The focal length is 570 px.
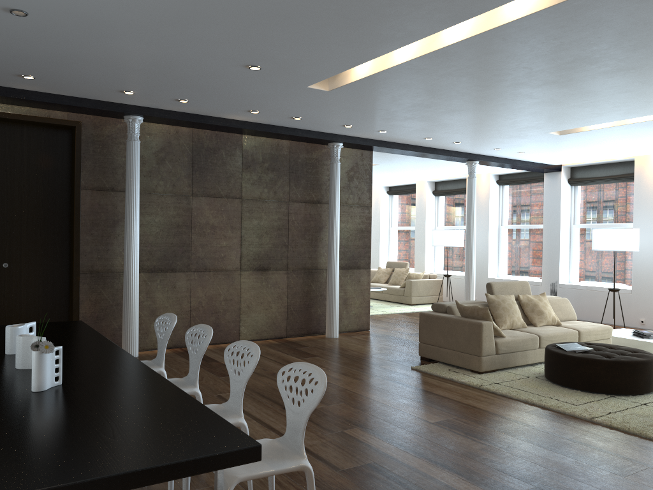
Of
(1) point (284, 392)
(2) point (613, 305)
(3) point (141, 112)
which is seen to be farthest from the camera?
(2) point (613, 305)

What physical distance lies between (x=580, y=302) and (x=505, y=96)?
20.6 ft

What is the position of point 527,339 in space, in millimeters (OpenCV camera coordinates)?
(2331, 1097, 6551)

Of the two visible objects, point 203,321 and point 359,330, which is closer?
point 203,321

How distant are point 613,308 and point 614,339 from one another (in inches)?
107

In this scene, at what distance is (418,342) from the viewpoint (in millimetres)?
8173

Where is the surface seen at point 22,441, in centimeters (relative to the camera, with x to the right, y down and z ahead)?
(-106, 68, 197)

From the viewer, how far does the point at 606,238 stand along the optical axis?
9.12 m

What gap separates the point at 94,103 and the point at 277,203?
2.81m

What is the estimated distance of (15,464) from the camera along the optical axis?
5.80 ft

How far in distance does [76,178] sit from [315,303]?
3772 millimetres

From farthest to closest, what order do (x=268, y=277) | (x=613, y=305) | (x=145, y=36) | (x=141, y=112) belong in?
(x=613, y=305) → (x=268, y=277) → (x=141, y=112) → (x=145, y=36)

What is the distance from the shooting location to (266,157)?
8.09 meters

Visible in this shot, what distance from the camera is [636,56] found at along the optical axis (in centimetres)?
462

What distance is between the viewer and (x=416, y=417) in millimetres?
4670

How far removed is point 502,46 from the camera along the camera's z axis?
4454 millimetres

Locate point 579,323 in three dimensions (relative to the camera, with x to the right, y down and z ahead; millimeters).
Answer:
(3385, 1054, 7570)

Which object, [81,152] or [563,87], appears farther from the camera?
[81,152]

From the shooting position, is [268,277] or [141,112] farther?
[268,277]

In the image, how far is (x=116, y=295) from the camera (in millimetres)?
6981

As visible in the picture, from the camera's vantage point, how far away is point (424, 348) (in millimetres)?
6867

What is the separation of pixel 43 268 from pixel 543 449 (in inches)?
226

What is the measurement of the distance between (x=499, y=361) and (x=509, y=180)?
23.2ft
